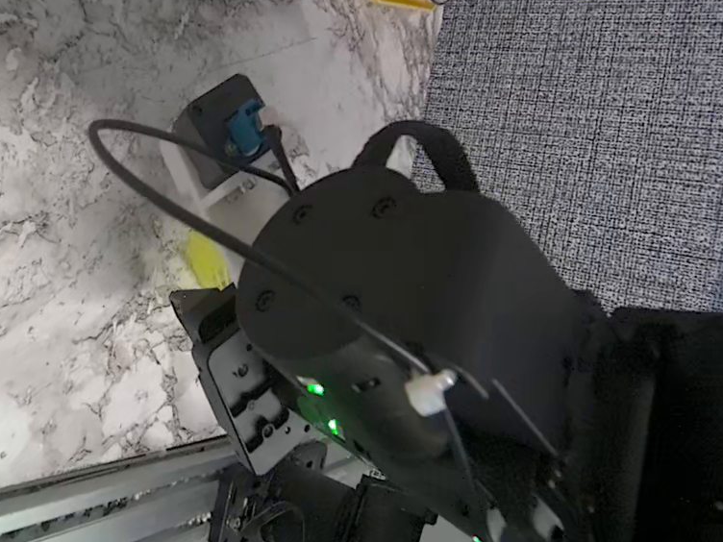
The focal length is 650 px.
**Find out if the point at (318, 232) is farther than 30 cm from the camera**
no

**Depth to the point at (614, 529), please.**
~18.3 cm

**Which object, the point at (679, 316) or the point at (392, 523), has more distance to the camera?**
the point at (392, 523)

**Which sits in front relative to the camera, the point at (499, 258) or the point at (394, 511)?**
the point at (499, 258)

